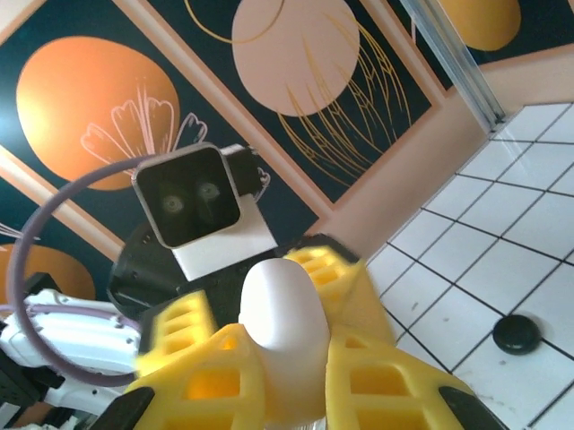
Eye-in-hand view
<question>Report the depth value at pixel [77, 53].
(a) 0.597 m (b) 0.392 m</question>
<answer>a</answer>
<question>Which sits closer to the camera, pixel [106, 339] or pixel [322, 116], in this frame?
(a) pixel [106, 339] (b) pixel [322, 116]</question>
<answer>a</answer>
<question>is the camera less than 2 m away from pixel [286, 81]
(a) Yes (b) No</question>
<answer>a</answer>
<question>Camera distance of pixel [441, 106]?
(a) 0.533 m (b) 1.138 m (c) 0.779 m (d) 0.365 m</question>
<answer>c</answer>
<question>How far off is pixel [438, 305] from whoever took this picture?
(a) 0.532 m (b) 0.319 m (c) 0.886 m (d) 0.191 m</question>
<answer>a</answer>
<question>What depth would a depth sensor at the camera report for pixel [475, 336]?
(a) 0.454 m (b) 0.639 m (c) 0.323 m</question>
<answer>a</answer>
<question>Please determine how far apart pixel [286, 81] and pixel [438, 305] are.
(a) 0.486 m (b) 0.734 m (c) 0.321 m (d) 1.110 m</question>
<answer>a</answer>
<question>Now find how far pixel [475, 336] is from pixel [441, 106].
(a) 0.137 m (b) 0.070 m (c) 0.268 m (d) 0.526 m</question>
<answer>d</answer>
